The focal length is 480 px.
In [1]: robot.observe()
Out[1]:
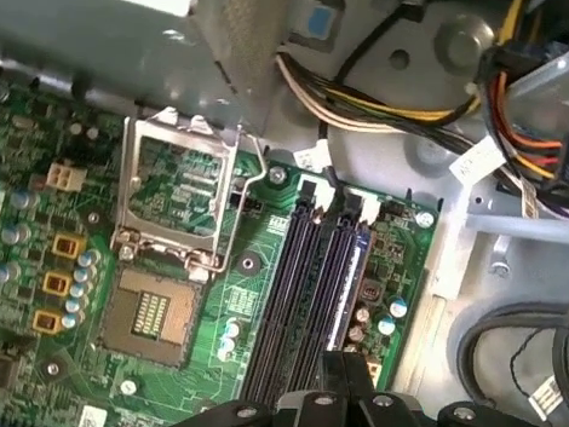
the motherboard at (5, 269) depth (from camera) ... 22.0 centimeters.
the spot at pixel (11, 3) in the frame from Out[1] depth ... 11.0 centimeters.
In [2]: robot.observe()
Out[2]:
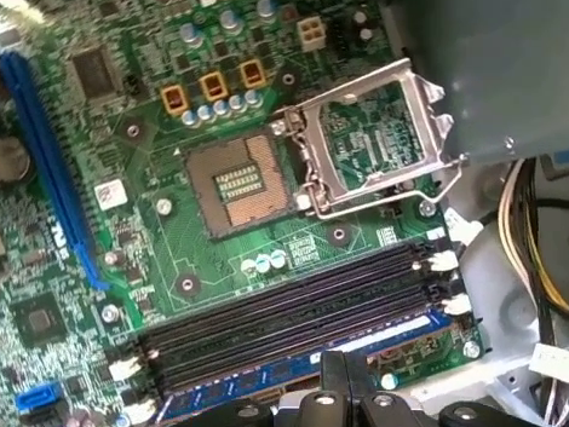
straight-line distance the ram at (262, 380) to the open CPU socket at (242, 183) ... 8.8 centimeters.
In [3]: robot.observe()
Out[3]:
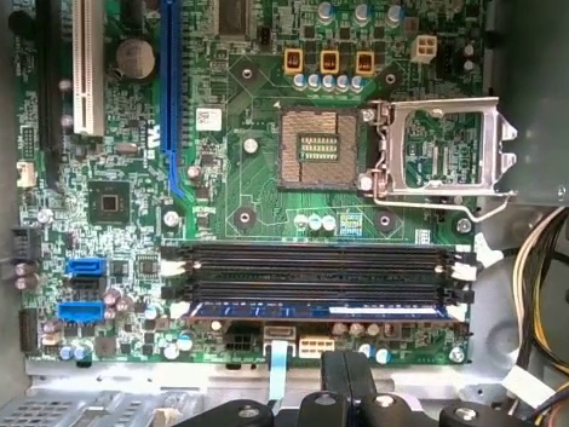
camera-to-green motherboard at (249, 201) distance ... 25.7 centimeters.
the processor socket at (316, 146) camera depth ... 25.3 centimeters.
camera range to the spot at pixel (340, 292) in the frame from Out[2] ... 21.9 centimeters.
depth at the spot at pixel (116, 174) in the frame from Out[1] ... 22.6 centimeters.
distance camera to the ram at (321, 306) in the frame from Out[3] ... 24.7 centimeters.
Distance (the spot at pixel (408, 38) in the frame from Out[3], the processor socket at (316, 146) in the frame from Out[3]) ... 7.4 centimeters.
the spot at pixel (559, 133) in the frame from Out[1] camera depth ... 20.3 centimeters.
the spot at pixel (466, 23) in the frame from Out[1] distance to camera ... 23.0 centimeters.
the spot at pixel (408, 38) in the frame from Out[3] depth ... 25.0 centimeters.
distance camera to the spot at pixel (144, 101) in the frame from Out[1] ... 22.0 centimeters.
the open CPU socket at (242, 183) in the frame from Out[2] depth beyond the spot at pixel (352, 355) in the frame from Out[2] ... 5.7 centimeters.
